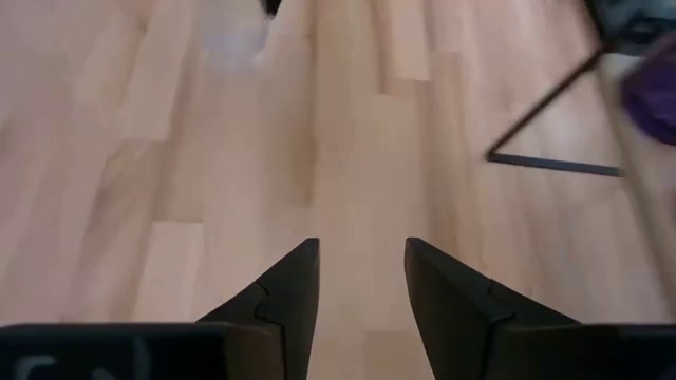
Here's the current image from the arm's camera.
Query: Checking: how far is the surface at (230, 242) from my camera right now?
Result: 29.3 centimeters
Query: Checking: how far is the surface at (318, 207) from my camera right now?
Result: 31.7 centimeters
Query: Checking: how far is the surface at (337, 168) from my camera right now?
Result: 33.6 centimeters
Query: Checking: how far is the surface at (480, 323) from my camera right now?
Result: 6.4 centimeters
Query: Checking: how far is the surface at (317, 58) from my camera right now?
Result: 38.6 centimeters
Query: Checking: how far is the surface at (132, 292) from my camera right now?
Result: 26.7 centimeters
Query: Looking at this photo, what's the depth of the surface at (72, 92)?
Result: 32.6 centimeters
